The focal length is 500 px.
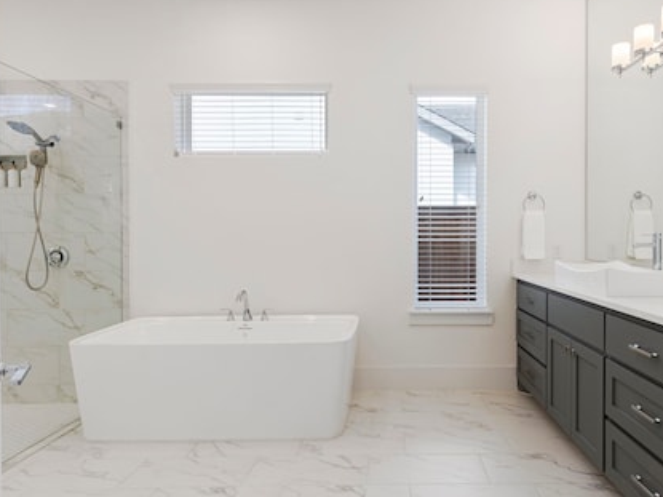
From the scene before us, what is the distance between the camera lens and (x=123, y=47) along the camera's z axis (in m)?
3.61

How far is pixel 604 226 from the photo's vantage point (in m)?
2.99

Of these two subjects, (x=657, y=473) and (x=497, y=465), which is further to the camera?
(x=497, y=465)

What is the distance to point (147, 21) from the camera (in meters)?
3.59

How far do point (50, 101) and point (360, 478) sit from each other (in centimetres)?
305

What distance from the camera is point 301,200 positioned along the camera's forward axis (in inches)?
139

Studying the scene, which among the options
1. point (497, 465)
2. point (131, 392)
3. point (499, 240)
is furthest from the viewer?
point (499, 240)

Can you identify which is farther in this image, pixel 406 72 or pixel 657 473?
pixel 406 72

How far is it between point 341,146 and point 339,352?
1.50m

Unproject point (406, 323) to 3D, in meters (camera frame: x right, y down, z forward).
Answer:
(0.54, 0.52, 3.47)

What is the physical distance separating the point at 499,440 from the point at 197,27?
326 centimetres

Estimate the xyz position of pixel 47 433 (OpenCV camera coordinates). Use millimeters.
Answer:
(-1544, 1019, 2993)

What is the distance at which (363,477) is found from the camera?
2.27 m

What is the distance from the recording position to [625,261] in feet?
8.94

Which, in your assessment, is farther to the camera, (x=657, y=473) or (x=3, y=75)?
(x=3, y=75)

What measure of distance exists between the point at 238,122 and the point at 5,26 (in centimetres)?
165

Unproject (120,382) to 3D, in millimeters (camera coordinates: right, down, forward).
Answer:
(-1090, 704, 2802)

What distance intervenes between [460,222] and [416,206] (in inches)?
13.3

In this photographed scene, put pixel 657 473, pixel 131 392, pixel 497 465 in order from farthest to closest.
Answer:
1. pixel 131 392
2. pixel 497 465
3. pixel 657 473

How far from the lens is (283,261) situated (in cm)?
356

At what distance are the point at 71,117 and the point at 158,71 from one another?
64 centimetres

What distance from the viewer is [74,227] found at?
11.7 ft

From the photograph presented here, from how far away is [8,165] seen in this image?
3331 mm
